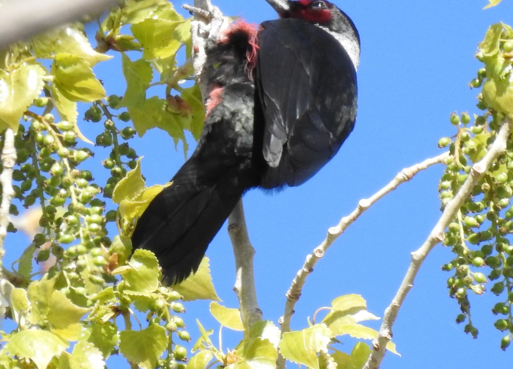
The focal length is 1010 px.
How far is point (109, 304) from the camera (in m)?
0.599
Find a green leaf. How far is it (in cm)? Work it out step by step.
Pixel: (66, 45)
Endpoints: (33, 39), (112, 56)
Apparent span = sqrt((112 - 33)^2 + (56 - 39)^2) = 81 px
True span ≈ 5.1 cm
Distance = focal length * true span / apparent span = 1010 * 5.1 / 81 = 63.6 cm
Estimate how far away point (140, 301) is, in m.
0.600
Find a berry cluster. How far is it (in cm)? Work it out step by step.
Pixel: (113, 141)
Endpoints: (108, 97), (113, 219)
Apparent span = sqrt((113 - 108)^2 + (219 - 97)^2) = 122 px
True span ≈ 8.2 cm
Distance = focal length * true span / apparent span = 1010 * 8.2 / 122 = 67.9 cm
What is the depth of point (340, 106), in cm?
89.5
